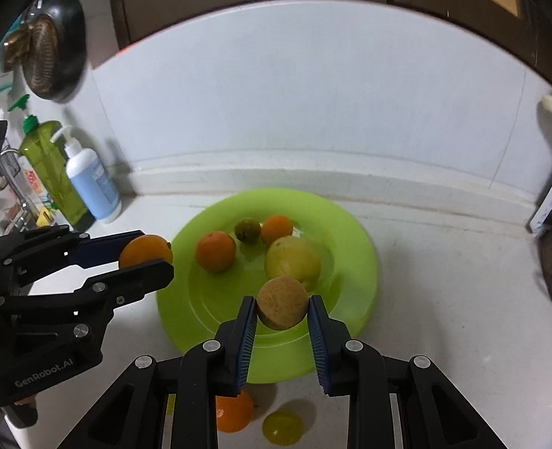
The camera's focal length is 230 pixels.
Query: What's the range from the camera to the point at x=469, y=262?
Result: 20.8 cm
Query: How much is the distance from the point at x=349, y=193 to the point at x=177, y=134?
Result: 25.1 cm
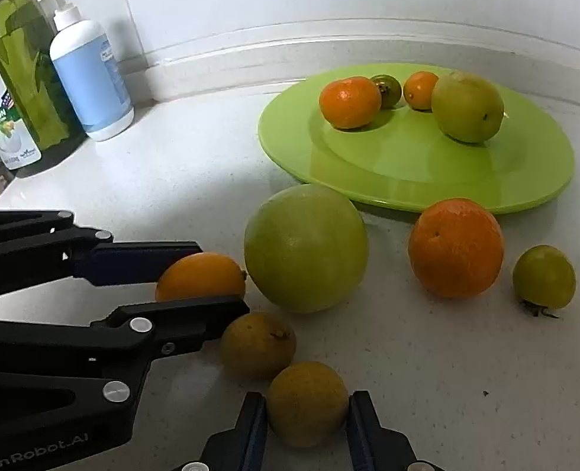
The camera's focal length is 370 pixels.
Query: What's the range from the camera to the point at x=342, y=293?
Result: 13.4 cm
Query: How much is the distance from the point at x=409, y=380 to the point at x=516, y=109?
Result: 23.9 cm
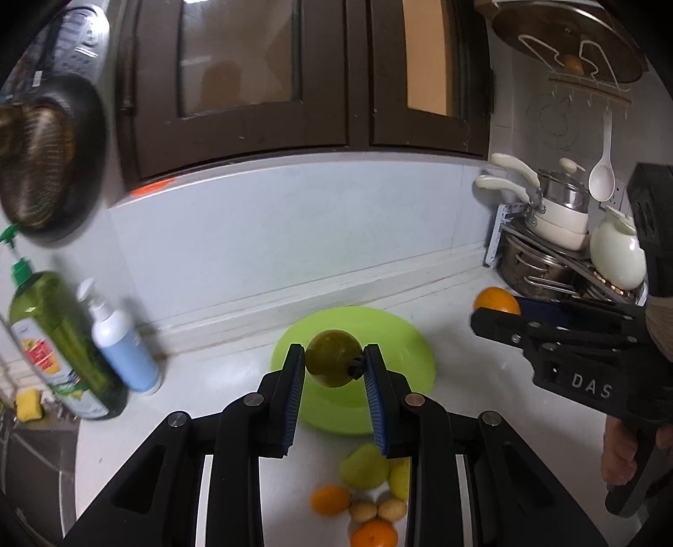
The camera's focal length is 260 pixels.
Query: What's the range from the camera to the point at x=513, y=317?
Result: 12.3 cm
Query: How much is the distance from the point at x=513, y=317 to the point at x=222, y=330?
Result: 38.3 cm
